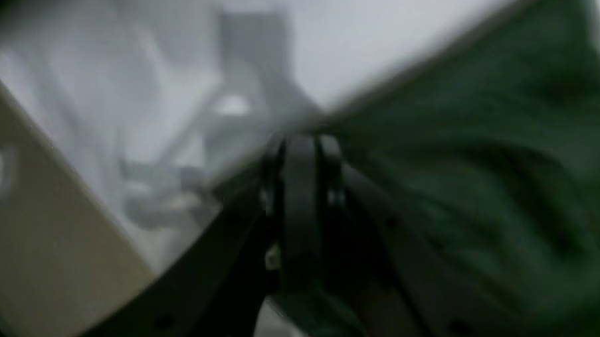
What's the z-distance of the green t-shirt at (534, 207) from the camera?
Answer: About 0.161m from the camera.
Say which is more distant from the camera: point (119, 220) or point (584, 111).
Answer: Point (119, 220) is more distant.
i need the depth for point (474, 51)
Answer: 0.164m.
